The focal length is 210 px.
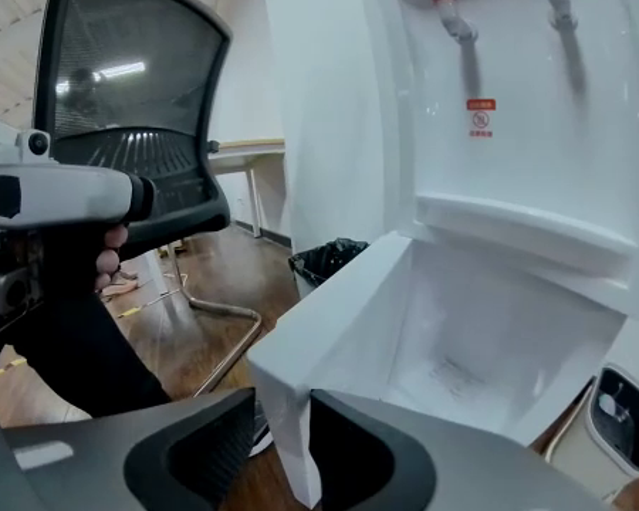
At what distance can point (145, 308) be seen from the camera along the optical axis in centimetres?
81.9

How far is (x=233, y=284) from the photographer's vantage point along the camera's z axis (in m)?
1.08

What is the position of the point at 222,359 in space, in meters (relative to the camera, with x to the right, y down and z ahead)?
(-0.290, 0.313, 0.551)

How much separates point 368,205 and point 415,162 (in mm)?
329

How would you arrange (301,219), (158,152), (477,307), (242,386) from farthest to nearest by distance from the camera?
(301,219)
(242,386)
(158,152)
(477,307)

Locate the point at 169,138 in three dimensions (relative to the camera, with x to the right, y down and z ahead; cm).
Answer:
(-36.4, -31.2, 43.8)

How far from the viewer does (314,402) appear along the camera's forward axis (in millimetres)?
86

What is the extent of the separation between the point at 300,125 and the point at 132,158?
577mm

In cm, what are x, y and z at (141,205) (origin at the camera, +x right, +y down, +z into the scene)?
(-8.4, -2.7, 8.2)

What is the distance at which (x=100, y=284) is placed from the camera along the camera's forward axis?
0.10m

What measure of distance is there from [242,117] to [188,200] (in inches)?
61.66

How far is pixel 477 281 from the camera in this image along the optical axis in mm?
226

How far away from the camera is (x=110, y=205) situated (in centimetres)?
6.6

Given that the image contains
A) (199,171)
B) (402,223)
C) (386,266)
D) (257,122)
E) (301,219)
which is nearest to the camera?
(386,266)

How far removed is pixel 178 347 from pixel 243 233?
1.80 metres

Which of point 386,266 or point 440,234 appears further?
point 440,234

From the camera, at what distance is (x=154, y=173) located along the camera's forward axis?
1.324 feet

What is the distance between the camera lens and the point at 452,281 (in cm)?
25.1

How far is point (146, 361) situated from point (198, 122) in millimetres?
777

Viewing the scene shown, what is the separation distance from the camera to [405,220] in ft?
0.93

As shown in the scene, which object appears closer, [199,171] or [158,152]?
[158,152]

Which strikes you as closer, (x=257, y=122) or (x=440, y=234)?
(x=440, y=234)

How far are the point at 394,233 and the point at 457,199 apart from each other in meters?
0.11
